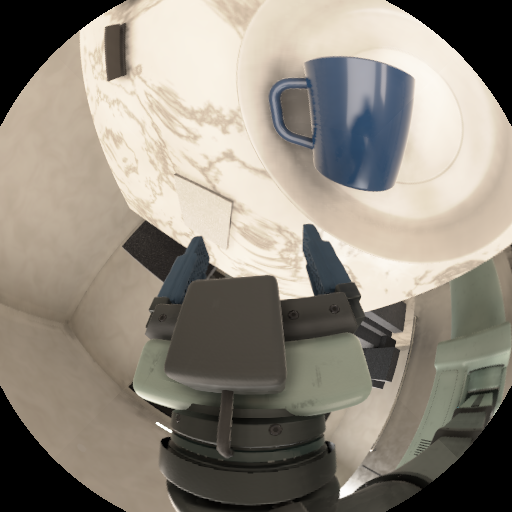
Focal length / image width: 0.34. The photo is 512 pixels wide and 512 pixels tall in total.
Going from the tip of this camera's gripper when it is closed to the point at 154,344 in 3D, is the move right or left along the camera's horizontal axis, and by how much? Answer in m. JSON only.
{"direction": "left", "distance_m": 0.042}

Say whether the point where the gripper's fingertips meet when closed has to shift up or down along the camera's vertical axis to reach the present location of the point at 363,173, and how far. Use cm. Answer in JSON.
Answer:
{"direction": "up", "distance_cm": 4.4}

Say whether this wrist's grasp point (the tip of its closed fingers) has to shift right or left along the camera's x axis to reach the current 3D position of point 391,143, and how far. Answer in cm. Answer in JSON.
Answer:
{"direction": "right", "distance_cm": 8.9}

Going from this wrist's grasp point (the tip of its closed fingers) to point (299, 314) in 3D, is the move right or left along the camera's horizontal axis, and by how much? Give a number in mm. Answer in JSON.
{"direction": "right", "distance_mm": 20}

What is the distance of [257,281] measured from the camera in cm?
5.4

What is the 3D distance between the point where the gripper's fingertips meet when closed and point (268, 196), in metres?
0.143

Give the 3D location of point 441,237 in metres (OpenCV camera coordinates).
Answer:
(0.203, -0.020, 0.109)

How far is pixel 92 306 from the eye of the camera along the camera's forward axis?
215.5cm

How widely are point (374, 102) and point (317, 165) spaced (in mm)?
73

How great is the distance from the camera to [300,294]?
0.500m

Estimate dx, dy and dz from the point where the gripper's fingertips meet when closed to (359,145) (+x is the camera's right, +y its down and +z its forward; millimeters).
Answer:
(68, -57, -78)

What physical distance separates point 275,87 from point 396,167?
0.113 m

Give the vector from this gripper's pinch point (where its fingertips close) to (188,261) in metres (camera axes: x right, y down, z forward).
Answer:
(-0.048, 0.017, -0.035)

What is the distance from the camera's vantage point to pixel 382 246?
15.8 cm

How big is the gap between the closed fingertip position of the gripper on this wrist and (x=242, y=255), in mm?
328

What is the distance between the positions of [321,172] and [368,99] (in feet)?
0.238

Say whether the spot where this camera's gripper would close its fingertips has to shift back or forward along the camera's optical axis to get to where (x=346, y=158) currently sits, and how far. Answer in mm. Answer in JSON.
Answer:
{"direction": "back", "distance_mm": 65}

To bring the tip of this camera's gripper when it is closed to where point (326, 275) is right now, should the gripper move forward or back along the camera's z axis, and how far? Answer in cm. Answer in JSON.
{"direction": "back", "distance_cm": 6.3}

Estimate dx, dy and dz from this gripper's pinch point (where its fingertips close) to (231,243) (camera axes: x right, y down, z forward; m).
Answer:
(-0.063, -0.021, 0.302)

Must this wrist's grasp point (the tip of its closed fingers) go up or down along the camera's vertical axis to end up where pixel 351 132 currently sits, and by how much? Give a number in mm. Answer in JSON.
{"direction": "up", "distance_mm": 64}
